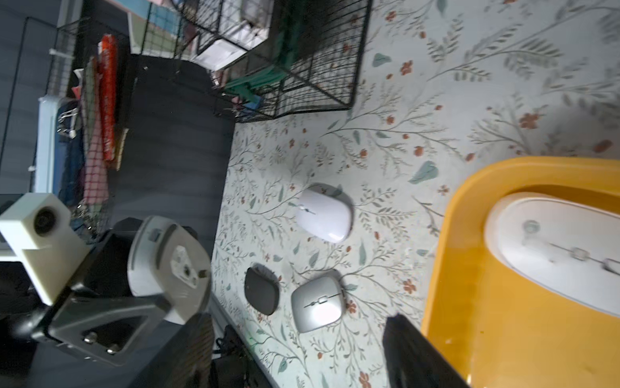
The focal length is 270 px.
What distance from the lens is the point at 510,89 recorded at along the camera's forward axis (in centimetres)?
23.8

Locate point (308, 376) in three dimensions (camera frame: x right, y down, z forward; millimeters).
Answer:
(-4, 244, 404)

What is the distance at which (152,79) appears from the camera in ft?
1.981

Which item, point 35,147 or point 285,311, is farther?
point 35,147

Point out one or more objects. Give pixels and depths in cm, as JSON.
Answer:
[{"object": "storage box", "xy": [541, 354], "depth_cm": 21.0}, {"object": "white mouse", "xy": [586, 256], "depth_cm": 17.6}]

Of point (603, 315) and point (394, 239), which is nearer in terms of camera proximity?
point (603, 315)

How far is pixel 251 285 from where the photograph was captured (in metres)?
0.508

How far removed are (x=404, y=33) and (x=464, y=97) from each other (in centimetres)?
12.0

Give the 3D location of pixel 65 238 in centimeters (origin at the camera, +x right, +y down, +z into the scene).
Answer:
(-21.2, 3.5, 22.6)

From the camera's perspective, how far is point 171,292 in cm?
20.9

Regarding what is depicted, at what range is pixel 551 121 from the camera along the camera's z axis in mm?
216

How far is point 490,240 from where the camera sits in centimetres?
21.9

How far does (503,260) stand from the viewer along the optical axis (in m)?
0.210

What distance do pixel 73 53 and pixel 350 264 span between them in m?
0.635

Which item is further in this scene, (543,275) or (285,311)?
(285,311)

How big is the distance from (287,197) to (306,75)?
211 millimetres

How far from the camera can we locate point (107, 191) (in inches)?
19.29
